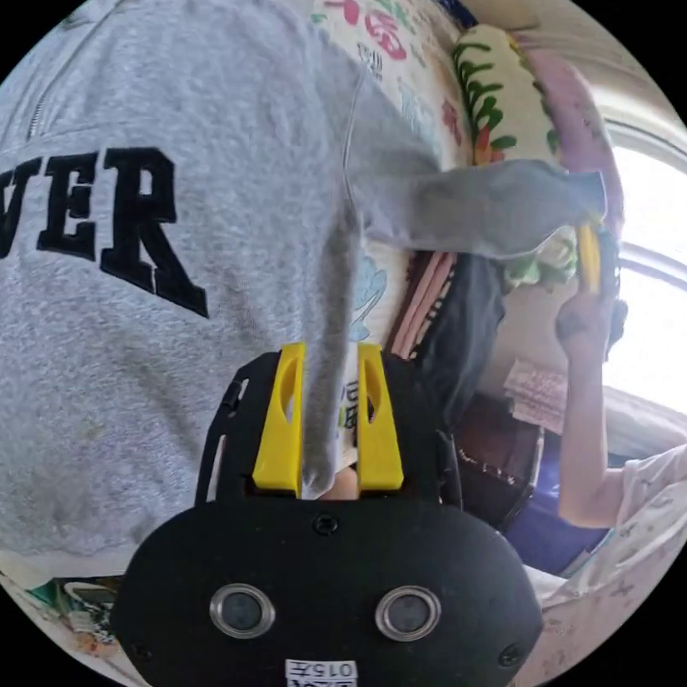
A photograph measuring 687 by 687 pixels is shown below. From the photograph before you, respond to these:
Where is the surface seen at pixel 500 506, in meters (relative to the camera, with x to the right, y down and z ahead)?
(0.551, 0.561, 0.585)

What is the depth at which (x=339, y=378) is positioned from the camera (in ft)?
1.21

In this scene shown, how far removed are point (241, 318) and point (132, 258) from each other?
12.7 centimetres

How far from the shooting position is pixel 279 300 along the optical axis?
0.849 feet

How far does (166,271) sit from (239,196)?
10.5 cm

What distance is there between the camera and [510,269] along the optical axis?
679 millimetres

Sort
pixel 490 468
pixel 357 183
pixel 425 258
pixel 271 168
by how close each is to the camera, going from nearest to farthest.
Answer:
pixel 271 168 → pixel 357 183 → pixel 425 258 → pixel 490 468

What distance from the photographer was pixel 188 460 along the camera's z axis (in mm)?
226

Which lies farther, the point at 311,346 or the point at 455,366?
the point at 455,366

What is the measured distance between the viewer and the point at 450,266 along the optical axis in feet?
1.44

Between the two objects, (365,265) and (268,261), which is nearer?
(268,261)

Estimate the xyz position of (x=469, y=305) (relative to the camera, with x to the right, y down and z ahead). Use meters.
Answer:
(0.278, -0.084, 0.473)

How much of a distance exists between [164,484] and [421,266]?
0.57 meters

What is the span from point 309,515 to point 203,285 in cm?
22.3

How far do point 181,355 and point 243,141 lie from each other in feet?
0.77

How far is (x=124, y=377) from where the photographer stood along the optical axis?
0.531 feet

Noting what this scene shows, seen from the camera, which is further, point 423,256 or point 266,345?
point 423,256

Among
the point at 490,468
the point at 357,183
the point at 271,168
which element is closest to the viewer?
the point at 271,168

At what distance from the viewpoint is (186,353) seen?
0.20 metres

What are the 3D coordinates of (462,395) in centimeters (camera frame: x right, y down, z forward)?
(34.5, 14.8, 62.0)

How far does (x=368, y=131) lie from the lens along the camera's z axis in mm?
295

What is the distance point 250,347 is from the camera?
9.78 inches

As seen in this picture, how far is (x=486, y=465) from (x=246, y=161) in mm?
1050
